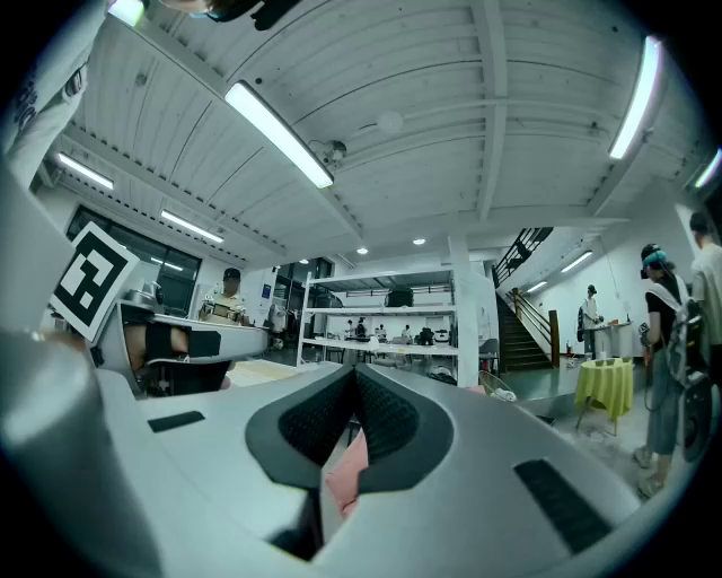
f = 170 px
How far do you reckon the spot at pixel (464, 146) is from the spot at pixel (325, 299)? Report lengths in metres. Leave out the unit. 2.40
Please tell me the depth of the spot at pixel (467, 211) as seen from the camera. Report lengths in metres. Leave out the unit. 2.10
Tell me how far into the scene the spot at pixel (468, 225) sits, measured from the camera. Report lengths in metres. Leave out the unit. 2.07
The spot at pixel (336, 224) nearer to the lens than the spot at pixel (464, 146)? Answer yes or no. no
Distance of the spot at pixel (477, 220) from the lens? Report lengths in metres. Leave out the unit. 2.02
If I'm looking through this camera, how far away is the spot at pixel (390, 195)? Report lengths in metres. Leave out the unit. 2.05
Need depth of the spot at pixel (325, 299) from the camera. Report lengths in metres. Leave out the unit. 2.31
